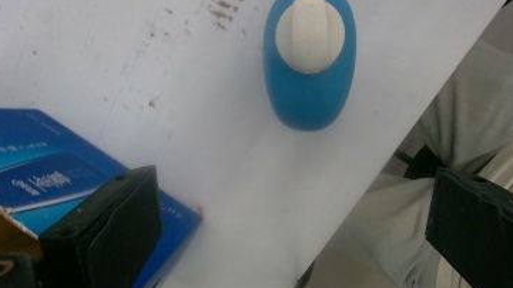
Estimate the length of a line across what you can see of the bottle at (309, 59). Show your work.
True size ≈ 4.8 cm
Edges: (264, 59), (354, 59)
Size in the image = 354 - 264 = 90 px
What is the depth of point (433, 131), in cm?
49.0
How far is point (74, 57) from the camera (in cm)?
35.8
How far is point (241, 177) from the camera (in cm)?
35.8
